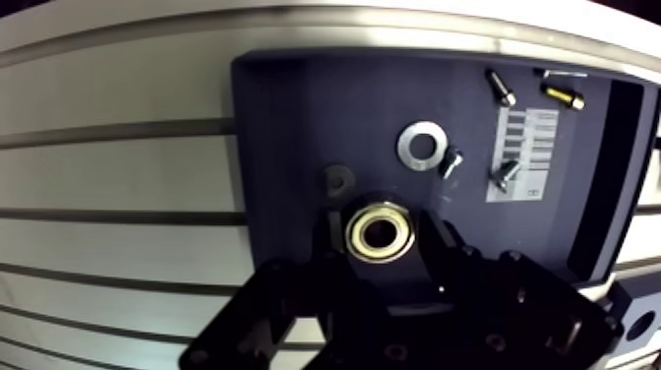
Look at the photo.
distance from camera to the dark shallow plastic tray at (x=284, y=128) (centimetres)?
Estimated at 16.5 centimetres.
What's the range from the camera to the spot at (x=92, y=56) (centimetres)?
Close to 15.4 centimetres.
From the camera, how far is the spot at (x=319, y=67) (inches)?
6.1 inches from the camera.
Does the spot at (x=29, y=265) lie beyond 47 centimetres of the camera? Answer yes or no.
No.
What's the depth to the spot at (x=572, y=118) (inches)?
6.3 inches, roughly.
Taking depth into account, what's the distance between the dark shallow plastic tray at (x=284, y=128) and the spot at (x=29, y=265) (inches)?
Roughly 8.6 inches in a straight line.
